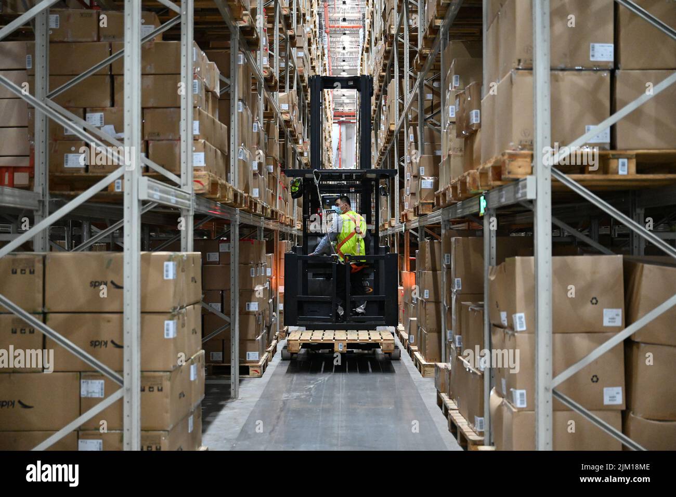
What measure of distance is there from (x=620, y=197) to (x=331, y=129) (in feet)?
75.7

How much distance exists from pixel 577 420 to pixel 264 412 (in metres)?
3.34

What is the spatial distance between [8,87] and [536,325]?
346 centimetres

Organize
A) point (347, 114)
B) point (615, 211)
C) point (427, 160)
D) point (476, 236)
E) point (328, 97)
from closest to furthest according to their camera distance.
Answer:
point (615, 211)
point (476, 236)
point (427, 160)
point (328, 97)
point (347, 114)

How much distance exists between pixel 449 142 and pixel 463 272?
4.50 ft

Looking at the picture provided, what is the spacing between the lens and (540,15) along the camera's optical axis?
11.1 ft

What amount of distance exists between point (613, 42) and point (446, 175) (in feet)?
7.96

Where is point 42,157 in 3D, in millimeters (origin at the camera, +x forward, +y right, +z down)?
(4109, -2150, -661)

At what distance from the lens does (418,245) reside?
8.36 metres

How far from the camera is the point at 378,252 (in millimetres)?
8477

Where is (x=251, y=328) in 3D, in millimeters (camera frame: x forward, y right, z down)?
(7391, -1135, 1046)

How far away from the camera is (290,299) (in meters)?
8.03

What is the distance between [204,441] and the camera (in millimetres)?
4922

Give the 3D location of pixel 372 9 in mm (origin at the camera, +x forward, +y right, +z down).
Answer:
(15594, 942, -6621)

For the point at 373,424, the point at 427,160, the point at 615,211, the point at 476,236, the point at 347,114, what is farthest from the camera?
the point at 347,114

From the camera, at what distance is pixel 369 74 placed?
17.1 m

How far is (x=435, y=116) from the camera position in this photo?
8047 mm

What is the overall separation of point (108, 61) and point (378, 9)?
37.4 feet

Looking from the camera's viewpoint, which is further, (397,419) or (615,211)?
(397,419)

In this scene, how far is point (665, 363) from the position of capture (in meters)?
3.39

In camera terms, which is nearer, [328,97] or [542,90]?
[542,90]

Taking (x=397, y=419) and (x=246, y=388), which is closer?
(x=397, y=419)

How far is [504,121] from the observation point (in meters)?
3.72
